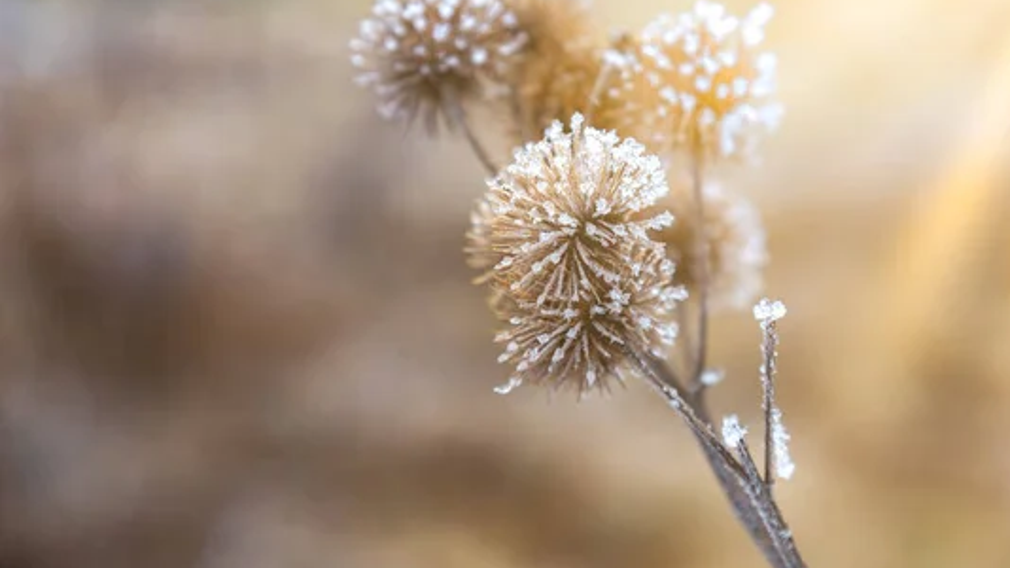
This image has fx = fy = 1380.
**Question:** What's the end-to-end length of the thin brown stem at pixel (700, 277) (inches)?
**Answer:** 1.2 inches.

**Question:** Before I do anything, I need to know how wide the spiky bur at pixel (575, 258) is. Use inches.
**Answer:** 0.8 inches.

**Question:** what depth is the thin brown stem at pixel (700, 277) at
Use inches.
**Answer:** 6.8 inches.

